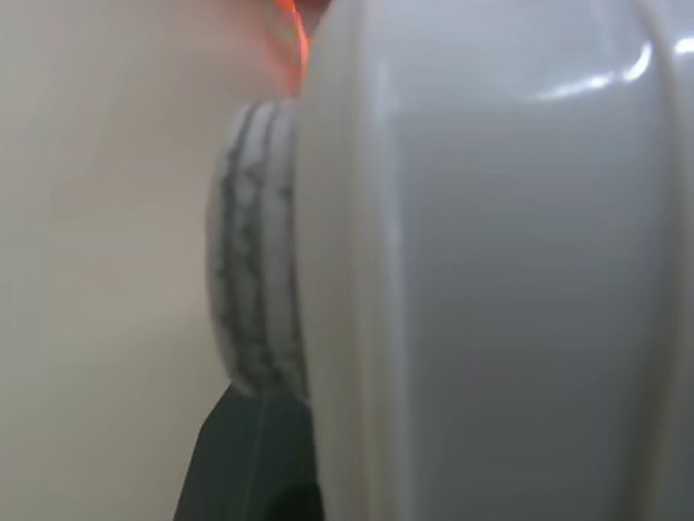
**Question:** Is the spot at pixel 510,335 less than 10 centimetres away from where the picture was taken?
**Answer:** Yes.

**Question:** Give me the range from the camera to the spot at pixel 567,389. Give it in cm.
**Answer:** 4.9 centimetres.

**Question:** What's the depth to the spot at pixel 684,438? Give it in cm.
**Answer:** 5.0 centimetres.

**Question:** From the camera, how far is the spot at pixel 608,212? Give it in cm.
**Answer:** 4.8 centimetres.

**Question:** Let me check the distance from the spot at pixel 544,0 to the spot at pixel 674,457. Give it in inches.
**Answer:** 1.6 inches.

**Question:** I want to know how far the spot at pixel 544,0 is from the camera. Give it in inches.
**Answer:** 2.3 inches.

